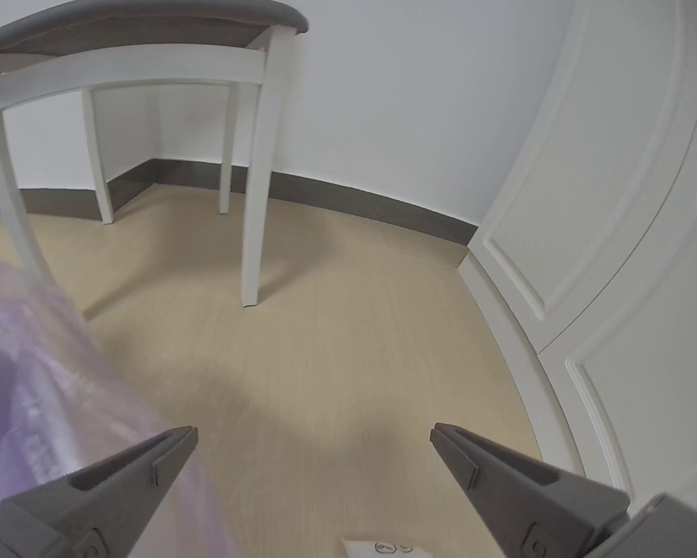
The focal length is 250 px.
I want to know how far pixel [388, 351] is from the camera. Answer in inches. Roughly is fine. approximately 18 in
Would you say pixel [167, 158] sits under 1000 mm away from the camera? yes
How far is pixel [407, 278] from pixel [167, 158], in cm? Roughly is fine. approximately 84 cm
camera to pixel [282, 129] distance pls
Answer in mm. approximately 690 mm
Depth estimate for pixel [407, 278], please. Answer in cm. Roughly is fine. approximately 67 cm
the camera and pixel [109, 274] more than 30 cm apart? yes
